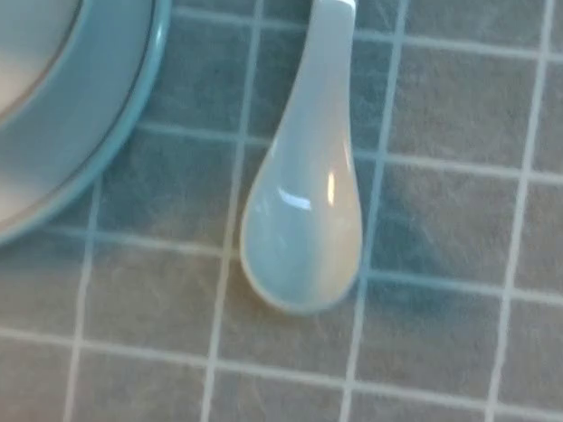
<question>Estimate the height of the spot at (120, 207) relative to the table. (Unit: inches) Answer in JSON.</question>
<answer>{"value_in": 0.0}</answer>
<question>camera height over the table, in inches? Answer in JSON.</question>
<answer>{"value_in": 11.3}</answer>
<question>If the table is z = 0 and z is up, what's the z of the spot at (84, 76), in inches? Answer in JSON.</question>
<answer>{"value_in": 0.8}</answer>
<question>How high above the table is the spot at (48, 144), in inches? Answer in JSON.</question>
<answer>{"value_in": 0.7}</answer>
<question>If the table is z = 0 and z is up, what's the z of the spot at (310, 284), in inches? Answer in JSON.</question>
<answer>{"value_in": 1.1}</answer>
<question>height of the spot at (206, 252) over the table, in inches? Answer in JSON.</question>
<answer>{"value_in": 0.0}</answer>
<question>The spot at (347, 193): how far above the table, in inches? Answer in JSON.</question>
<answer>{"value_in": 0.7}</answer>
